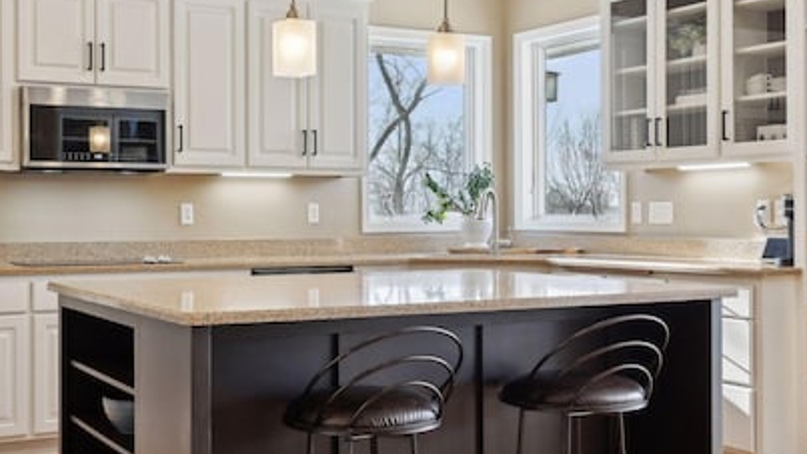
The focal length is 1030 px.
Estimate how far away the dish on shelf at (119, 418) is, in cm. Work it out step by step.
Endpoints: (121, 398), (121, 434)
Real size ~ 11.0 cm
Apparent size = 434 - 398 = 36 px
Distance from the camera = focal length * real size / apparent size = 1030 * 11.0 / 36 = 314.7 cm
